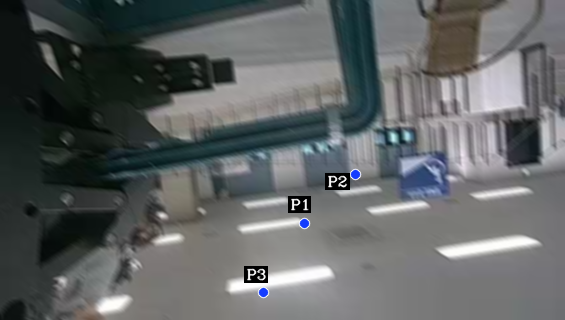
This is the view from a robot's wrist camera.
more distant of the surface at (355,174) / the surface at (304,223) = surface at (355,174)
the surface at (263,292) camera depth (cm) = 341
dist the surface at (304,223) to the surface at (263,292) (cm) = 231
